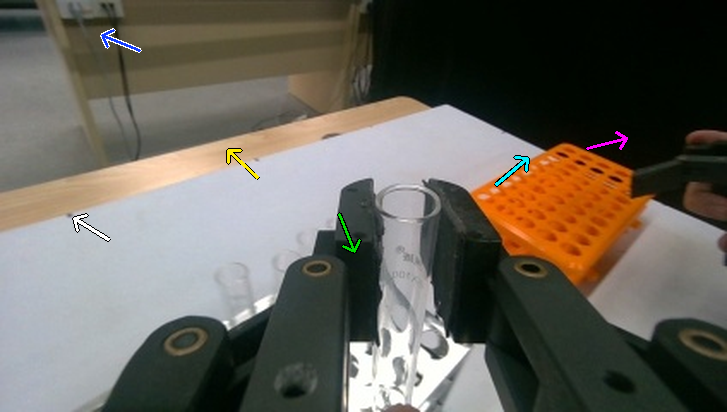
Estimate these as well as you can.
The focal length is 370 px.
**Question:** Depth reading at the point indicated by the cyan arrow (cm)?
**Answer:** ~56.0 cm

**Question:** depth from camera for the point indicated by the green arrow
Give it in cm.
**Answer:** ~8.1 cm

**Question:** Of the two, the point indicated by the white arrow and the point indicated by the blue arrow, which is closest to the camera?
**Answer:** the point indicated by the white arrow

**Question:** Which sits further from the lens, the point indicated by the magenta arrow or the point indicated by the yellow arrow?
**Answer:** the point indicated by the magenta arrow

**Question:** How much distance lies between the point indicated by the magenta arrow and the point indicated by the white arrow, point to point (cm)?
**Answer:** ~117.2 cm

